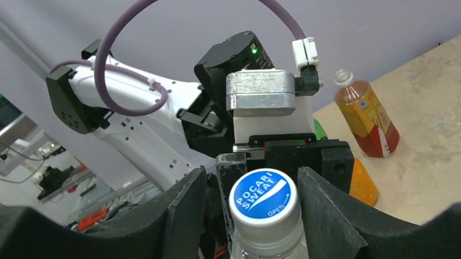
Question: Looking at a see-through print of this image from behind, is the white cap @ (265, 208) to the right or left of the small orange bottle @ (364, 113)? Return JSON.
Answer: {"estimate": "right"}

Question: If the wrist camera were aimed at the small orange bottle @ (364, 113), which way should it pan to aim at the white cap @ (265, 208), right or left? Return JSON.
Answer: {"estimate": "left"}

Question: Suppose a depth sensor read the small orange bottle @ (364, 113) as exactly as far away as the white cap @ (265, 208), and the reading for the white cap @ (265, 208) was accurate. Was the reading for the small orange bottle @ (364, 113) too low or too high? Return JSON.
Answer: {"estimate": "too low"}

